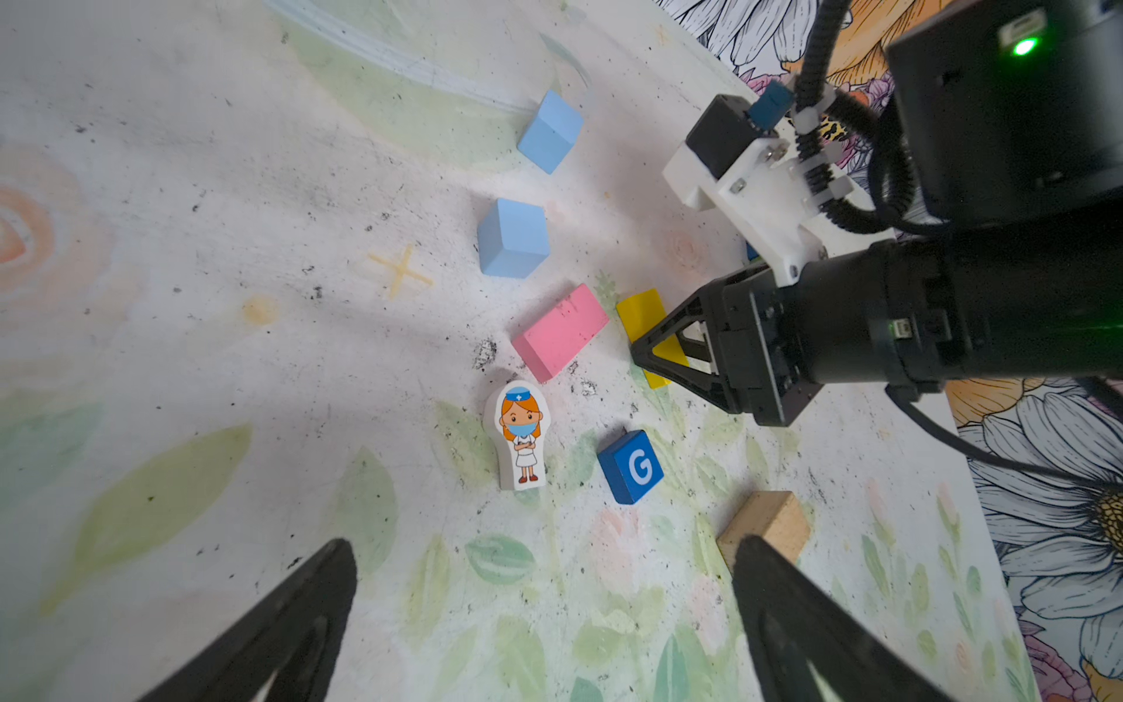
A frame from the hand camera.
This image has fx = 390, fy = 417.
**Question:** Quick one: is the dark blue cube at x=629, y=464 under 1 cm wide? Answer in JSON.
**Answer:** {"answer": false}

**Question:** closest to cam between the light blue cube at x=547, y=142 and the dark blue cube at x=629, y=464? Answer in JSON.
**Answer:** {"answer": "dark blue cube"}

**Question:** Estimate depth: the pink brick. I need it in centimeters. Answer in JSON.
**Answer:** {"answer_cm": 22.7}

